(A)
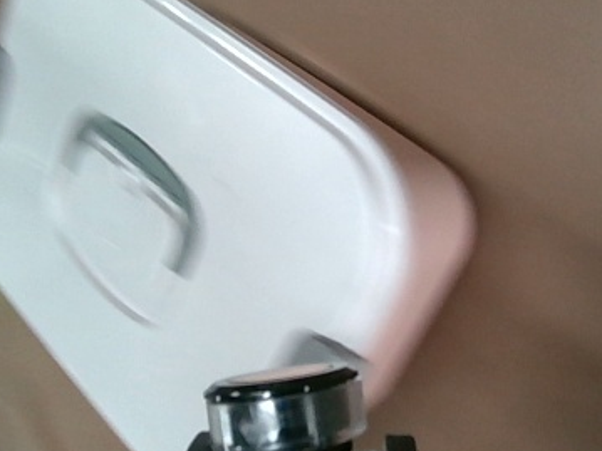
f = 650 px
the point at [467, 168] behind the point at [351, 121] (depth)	12.5 centimetres
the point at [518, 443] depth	40.0 centimetres
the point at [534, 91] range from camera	37.7 centimetres
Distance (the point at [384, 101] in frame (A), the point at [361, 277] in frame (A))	19.6 centimetres
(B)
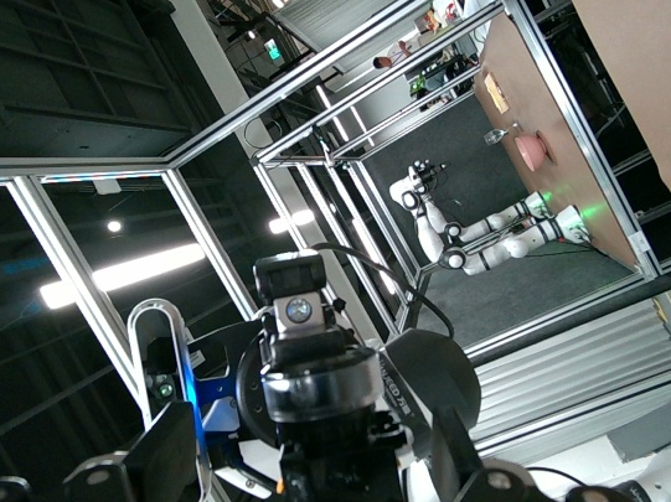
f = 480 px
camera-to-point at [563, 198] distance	262.9 centimetres
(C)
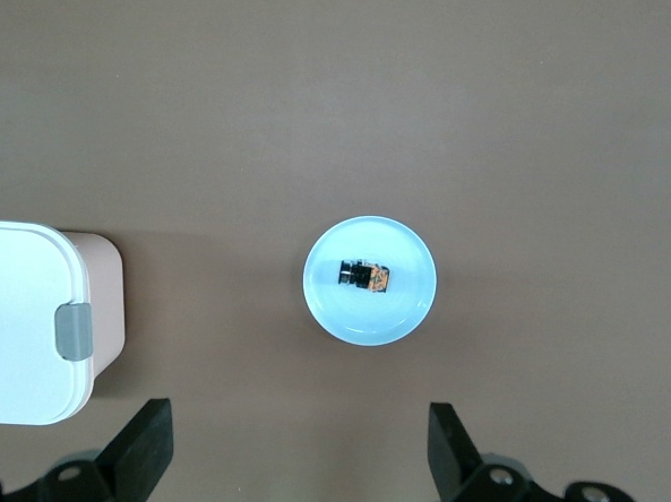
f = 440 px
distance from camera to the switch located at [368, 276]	59.7 centimetres
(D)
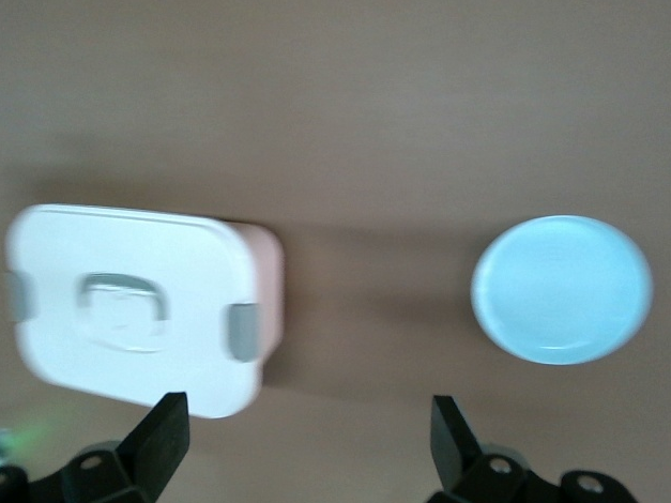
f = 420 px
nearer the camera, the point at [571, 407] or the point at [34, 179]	the point at [571, 407]
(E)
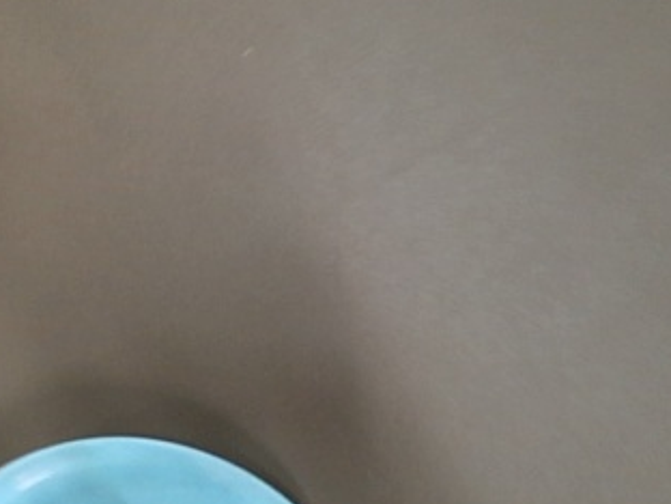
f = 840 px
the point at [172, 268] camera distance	30.9 centimetres
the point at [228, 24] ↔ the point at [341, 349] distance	12.8 centimetres
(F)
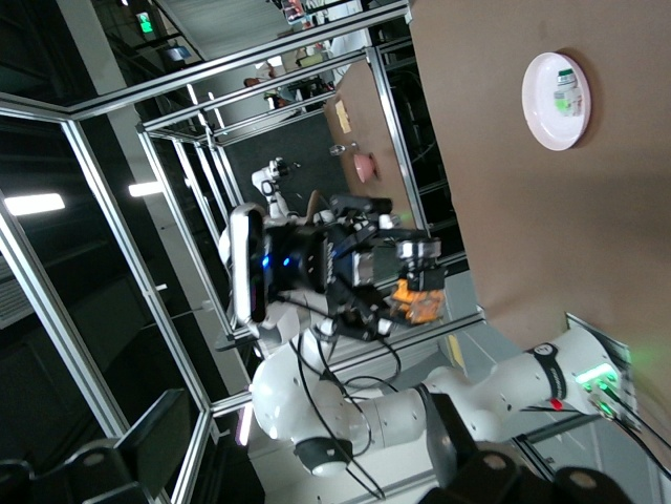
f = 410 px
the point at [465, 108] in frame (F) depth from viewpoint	117.7 centimetres
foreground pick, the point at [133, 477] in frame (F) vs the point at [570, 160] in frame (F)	the point at [133, 477] in frame (F)
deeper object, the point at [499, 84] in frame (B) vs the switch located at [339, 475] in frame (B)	the point at [499, 84] in frame (B)
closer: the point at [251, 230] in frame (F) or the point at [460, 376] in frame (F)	the point at [251, 230] in frame (F)
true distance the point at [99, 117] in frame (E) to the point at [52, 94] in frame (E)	2.1 centimetres
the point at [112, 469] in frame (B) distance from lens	11.5 centimetres
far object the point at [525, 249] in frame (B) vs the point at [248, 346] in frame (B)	the point at [525, 249] in frame (B)
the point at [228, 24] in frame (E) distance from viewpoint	31.0 centimetres
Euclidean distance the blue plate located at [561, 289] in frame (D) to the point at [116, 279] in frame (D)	52.7 centimetres
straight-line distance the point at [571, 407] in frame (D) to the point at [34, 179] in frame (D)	87.6 centimetres
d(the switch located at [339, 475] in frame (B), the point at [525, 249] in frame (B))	266.4 centimetres
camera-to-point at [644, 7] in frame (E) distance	31.0 centimetres
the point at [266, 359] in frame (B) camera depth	21.3 centimetres
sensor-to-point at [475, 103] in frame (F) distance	110.5 centimetres
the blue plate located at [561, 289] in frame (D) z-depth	49.4 centimetres
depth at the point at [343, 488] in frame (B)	17.5 centimetres
